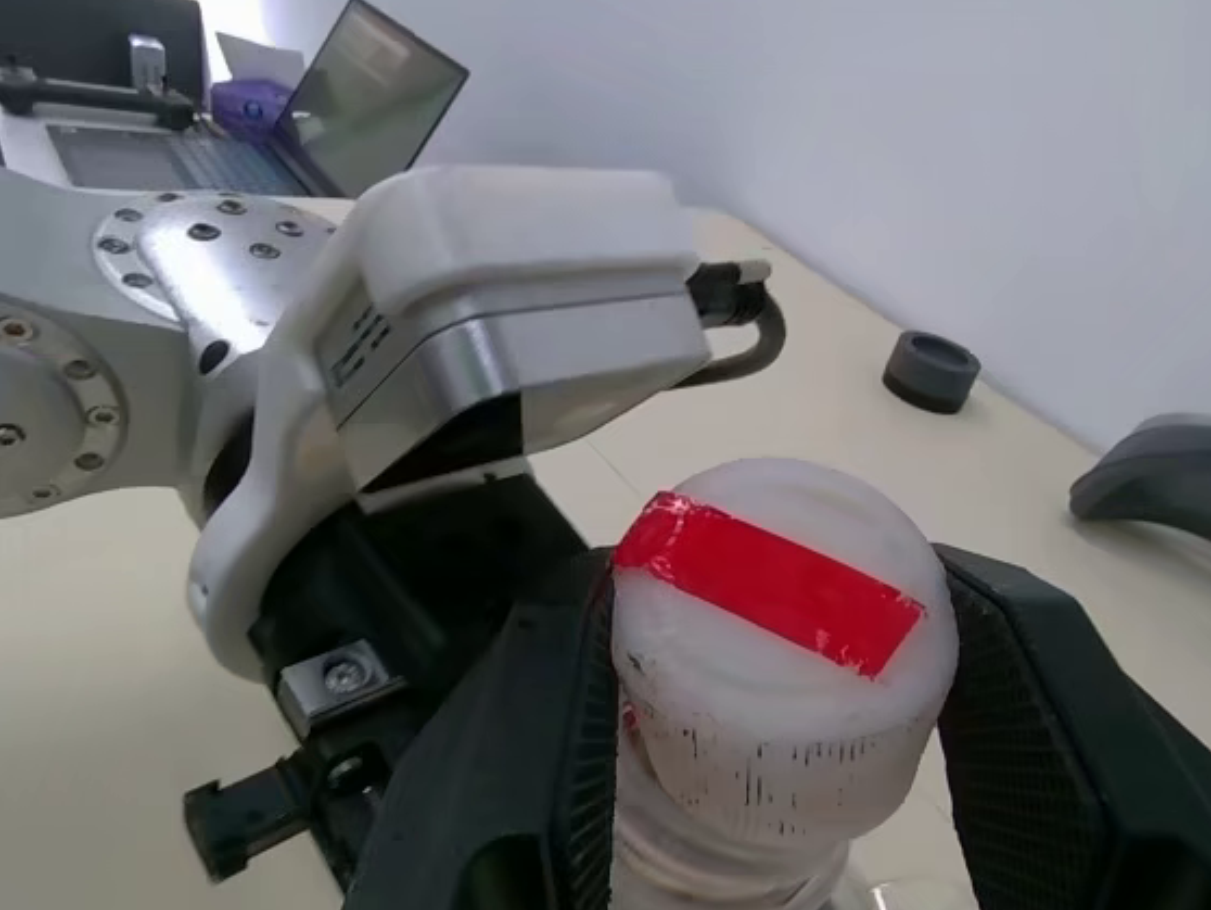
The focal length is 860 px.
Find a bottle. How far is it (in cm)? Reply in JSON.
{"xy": [786, 633], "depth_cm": 8.0}
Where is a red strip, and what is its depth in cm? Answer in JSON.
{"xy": [795, 591], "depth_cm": 8.2}
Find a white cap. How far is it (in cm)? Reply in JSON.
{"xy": [775, 743], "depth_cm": 7.6}
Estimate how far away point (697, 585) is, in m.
0.084
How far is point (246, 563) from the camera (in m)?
0.133
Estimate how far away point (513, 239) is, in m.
0.090
